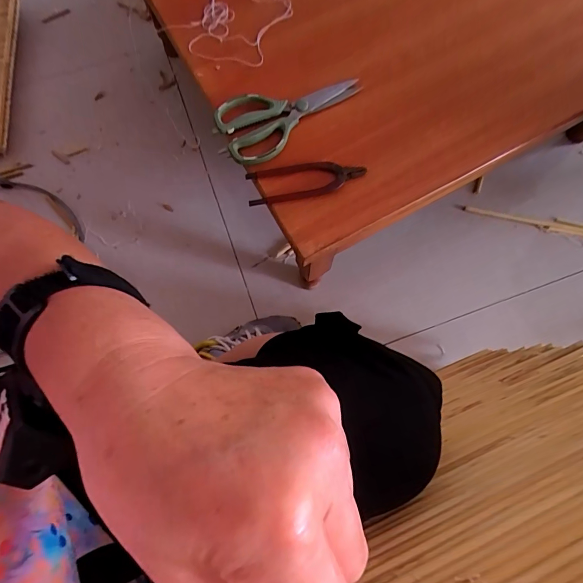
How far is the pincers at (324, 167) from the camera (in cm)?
48.6
